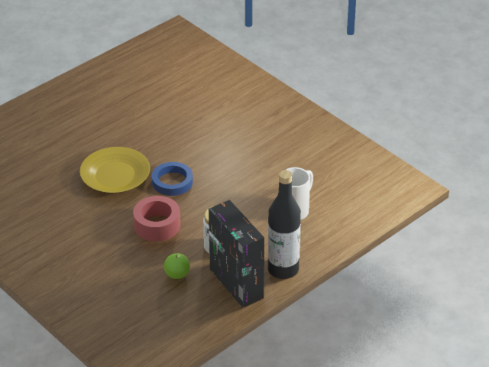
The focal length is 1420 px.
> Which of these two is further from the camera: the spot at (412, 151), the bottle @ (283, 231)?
The spot at (412, 151)
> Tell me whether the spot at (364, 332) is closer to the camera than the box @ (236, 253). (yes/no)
No
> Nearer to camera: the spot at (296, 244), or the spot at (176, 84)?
The spot at (296, 244)
